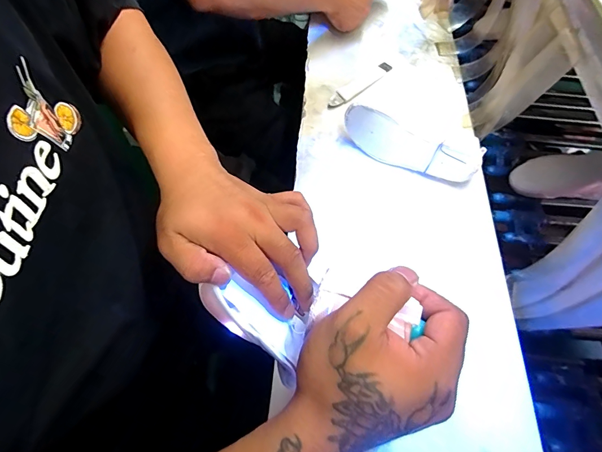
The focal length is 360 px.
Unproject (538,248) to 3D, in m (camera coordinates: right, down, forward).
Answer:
(0.367, 0.034, 0.559)

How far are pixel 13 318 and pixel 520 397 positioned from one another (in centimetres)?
48.1

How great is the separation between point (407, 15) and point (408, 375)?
0.805 m

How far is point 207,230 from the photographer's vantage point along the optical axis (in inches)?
11.00

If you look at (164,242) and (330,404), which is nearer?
(330,404)

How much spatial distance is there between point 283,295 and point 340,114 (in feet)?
1.341

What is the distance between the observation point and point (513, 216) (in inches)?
22.77

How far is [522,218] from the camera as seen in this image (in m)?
0.577

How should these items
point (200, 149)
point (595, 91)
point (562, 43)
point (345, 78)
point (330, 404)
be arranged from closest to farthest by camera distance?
point (330, 404) < point (200, 149) < point (595, 91) < point (562, 43) < point (345, 78)

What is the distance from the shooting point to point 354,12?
656 millimetres

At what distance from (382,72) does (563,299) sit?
478 mm

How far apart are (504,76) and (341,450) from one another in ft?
1.859

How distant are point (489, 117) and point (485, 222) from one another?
0.566 feet

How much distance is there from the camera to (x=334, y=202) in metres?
0.552

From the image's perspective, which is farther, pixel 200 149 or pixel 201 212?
pixel 200 149

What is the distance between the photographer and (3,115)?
0.202 metres

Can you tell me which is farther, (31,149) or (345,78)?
(345,78)

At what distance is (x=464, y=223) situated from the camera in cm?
52.6

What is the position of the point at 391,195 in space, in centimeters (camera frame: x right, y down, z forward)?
(13.9, -4.8, 55.2)

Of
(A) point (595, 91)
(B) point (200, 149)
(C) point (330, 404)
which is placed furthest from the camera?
(A) point (595, 91)

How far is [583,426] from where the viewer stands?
0.436 m

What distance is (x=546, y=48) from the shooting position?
460 mm

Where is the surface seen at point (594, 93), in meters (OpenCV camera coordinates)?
(0.309, -0.140, 0.379)
